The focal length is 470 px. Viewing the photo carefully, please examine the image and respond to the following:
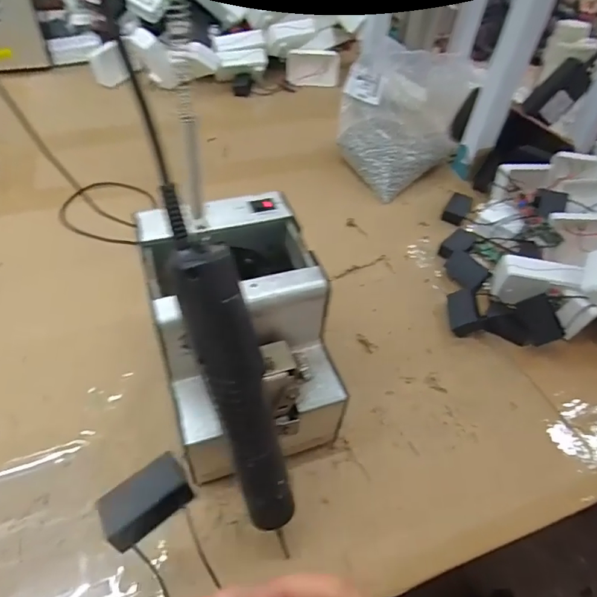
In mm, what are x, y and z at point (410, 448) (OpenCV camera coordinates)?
(99, 133, 416)

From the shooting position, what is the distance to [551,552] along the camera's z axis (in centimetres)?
99.6

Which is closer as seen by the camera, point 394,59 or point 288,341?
point 288,341

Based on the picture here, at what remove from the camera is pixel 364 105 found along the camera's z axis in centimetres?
66.4

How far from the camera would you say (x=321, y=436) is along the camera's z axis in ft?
1.242

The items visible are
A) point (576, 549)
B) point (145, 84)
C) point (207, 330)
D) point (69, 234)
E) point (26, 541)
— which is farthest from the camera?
point (576, 549)

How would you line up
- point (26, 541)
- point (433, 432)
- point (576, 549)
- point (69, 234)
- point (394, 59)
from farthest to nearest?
point (576, 549) → point (394, 59) → point (69, 234) → point (433, 432) → point (26, 541)

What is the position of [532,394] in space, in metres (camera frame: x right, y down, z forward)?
(0.229, 0.094, 0.461)

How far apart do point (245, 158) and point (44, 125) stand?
31.2cm

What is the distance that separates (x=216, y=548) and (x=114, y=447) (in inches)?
4.84

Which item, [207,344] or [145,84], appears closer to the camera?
[207,344]

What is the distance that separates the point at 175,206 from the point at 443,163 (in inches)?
21.28

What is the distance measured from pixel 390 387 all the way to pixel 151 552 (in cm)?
24.8

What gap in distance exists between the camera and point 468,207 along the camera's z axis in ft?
2.079

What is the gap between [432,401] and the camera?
450mm

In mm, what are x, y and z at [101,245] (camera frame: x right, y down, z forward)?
(-238, -64, 568)

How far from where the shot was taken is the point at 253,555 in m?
0.352

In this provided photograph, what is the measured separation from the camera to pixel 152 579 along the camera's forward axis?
33.2 cm

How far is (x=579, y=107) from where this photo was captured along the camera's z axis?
2.223 ft

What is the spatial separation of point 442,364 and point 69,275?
41.8cm

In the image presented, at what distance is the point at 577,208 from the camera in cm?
54.5

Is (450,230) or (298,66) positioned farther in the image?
(298,66)

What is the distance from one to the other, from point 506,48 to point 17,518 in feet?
2.269
